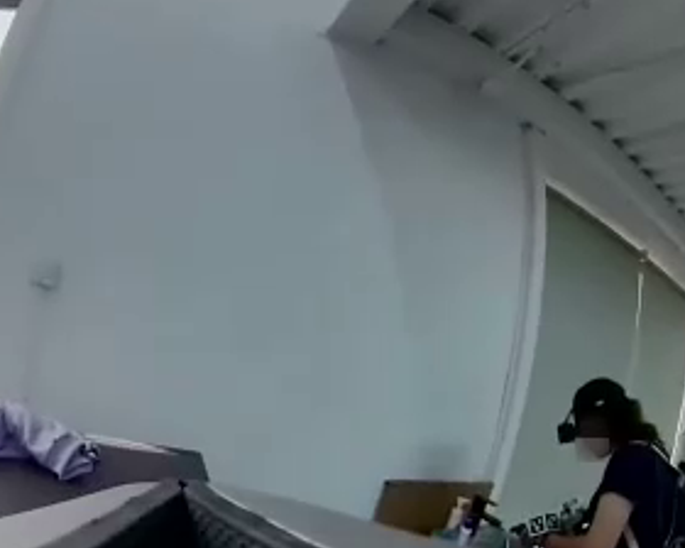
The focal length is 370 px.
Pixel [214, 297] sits 4 ft from the camera.
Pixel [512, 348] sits 6 ft from the camera.
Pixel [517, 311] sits 6 ft from the camera.
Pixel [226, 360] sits 4 ft from the camera.
